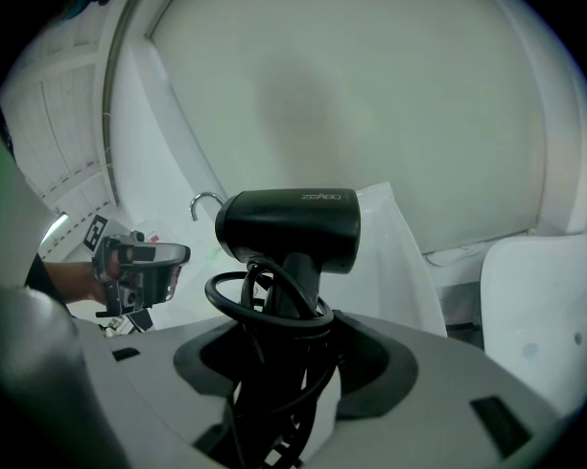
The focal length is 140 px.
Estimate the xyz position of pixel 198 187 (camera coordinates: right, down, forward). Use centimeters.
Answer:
(-47.9, -23.8, 63.8)

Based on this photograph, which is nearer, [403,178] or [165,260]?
[165,260]

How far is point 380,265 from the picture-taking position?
0.211 meters

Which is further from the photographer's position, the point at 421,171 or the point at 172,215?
the point at 172,215

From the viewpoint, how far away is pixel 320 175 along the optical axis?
0.512 metres

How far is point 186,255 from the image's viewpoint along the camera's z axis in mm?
179

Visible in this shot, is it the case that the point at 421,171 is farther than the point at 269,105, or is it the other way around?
the point at 269,105

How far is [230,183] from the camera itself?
2.297 ft

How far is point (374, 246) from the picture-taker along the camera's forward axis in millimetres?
255

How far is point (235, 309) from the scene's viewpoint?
71 millimetres

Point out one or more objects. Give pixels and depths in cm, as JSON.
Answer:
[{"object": "black hair dryer", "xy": [290, 229], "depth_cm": 10.5}]

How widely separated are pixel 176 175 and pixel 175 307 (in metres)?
0.630

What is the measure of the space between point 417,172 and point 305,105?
16.83 inches

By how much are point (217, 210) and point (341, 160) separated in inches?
24.74

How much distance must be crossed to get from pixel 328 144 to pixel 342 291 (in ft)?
1.492

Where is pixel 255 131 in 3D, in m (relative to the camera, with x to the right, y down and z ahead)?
(-0.151, -0.407, 0.499)

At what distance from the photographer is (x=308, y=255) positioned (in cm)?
10.5

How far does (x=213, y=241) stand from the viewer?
77.1 centimetres
